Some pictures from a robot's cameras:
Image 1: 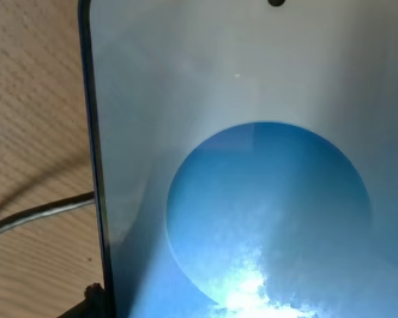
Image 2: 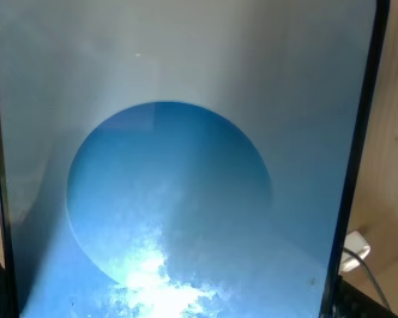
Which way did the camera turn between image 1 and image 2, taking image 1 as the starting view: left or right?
right
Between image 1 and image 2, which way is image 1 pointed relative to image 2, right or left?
left
